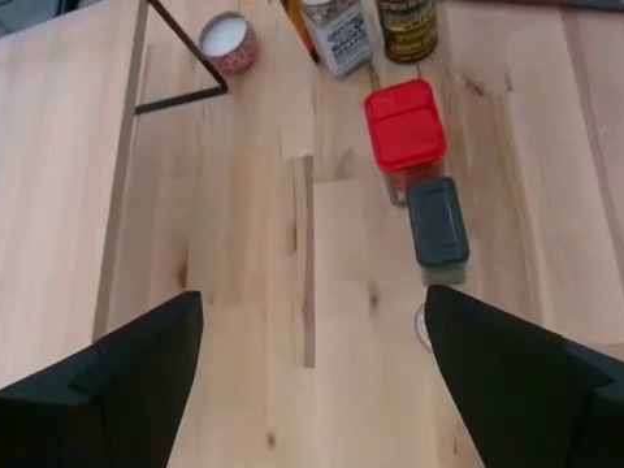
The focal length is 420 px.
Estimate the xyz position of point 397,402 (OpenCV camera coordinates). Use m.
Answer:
(0.064, 0.129, 0.325)

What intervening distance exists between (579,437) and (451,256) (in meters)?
0.208

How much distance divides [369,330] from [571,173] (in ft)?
0.647

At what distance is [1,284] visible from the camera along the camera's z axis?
0.284m

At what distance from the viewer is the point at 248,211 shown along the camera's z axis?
1.347ft

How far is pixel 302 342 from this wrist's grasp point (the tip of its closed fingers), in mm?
260

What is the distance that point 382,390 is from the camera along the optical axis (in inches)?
13.01

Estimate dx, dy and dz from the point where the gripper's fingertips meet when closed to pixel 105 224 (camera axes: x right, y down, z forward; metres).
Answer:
(-0.139, -0.027, 0.161)

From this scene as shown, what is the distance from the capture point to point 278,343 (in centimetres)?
36.5

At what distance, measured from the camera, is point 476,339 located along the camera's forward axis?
0.086 m

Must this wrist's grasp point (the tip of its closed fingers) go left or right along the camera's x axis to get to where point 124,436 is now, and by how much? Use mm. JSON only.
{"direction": "left", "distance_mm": 31}

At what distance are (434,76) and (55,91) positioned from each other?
330 millimetres

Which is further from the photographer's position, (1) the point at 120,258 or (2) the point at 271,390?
(1) the point at 120,258

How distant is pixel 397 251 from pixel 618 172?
17.0 centimetres

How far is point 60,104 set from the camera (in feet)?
1.051

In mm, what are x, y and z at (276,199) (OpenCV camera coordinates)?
(-35, -33, 406)

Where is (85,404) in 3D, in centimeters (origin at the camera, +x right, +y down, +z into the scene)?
(-3.0, 2.3, 5.3)

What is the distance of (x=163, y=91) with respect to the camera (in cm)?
49.3

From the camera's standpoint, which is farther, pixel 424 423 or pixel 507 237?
pixel 507 237

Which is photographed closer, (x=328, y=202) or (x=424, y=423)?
(x=424, y=423)

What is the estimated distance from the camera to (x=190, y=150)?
45.5 centimetres

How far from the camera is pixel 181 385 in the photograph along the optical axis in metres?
0.089

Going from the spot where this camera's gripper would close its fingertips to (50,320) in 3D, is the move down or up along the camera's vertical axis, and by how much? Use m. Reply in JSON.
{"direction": "down", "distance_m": 0.037}

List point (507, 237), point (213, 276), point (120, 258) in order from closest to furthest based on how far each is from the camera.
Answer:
point (507, 237) < point (213, 276) < point (120, 258)

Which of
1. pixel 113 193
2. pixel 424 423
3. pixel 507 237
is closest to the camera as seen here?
pixel 113 193

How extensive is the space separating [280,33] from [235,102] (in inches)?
3.63
